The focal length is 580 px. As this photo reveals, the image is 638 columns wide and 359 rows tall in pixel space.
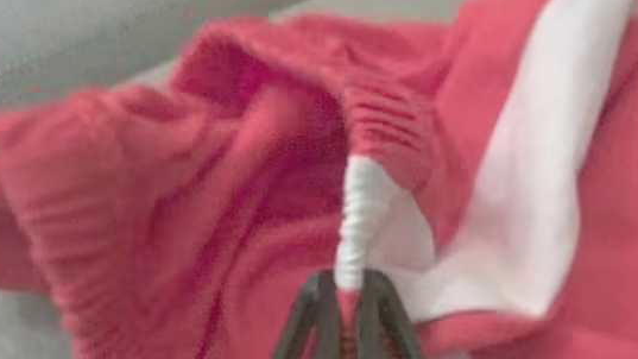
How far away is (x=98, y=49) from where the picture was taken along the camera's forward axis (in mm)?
455

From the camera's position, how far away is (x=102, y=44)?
0.458 m

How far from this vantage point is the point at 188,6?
19.99 inches

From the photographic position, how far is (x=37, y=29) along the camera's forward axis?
44.7 cm

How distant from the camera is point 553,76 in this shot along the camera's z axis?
0.480ft

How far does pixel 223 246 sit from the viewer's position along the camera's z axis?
13.2 cm

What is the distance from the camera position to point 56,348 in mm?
149

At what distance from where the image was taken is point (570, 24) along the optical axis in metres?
0.151

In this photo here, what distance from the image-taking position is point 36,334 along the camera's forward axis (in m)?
0.154
